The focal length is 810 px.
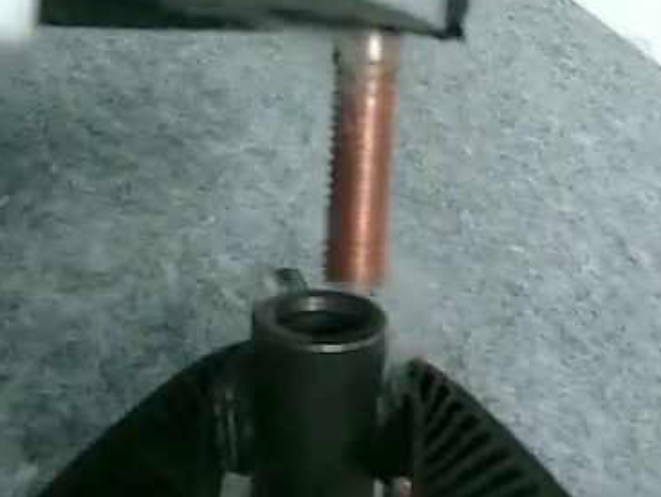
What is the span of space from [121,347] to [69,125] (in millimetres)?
87

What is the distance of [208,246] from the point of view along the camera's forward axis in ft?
0.841

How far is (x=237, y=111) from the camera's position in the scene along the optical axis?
0.303 meters

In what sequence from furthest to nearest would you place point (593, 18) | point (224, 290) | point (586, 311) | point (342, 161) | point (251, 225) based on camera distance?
point (593, 18) > point (586, 311) > point (251, 225) > point (224, 290) > point (342, 161)

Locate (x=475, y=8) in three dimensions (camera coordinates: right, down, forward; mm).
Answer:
(76, -126, 421)

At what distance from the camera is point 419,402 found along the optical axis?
0.374ft

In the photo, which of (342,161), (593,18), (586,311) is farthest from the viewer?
(593,18)

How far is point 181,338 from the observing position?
23.2 centimetres

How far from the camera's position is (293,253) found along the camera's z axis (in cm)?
26.6

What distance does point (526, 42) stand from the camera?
415mm

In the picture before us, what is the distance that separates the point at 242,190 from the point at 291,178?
21 millimetres

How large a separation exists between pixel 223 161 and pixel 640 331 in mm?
162

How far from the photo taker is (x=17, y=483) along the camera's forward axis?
0.194 metres

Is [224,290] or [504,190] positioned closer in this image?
[224,290]

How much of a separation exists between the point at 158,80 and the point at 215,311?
0.340 feet

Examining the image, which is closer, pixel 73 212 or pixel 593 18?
pixel 73 212

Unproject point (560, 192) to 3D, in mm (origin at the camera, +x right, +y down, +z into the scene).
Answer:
(96, -23, 336)

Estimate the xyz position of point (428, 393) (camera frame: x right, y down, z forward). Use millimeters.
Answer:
(14, 21, 117)

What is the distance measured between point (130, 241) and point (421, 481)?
6.61 inches

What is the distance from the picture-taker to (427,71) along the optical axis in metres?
0.366

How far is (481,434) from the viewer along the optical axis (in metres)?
0.106

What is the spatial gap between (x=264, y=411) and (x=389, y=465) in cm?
1.9

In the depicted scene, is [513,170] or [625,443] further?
[513,170]
